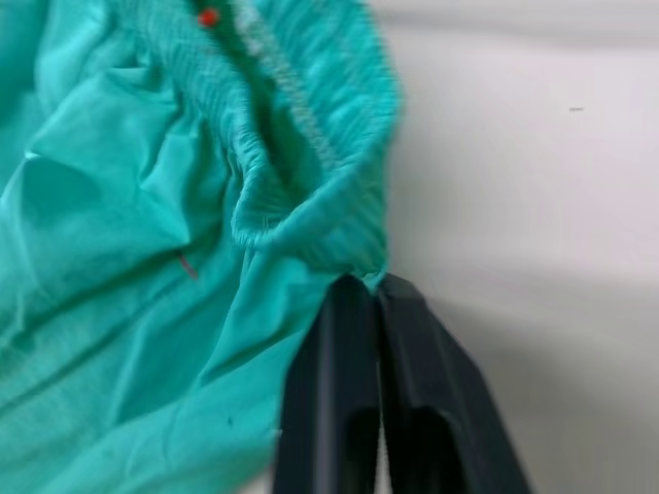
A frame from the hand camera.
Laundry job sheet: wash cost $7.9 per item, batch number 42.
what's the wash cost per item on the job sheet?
$7.9

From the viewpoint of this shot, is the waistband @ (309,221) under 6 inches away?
yep

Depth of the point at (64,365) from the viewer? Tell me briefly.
That's 4.2 inches.

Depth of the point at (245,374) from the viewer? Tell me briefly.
I'd estimate 3.7 inches.

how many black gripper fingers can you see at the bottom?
two

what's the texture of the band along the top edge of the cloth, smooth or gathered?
gathered, ribbed

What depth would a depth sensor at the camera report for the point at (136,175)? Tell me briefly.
Somewhere near 4.6 inches.

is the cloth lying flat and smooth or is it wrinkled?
wrinkled

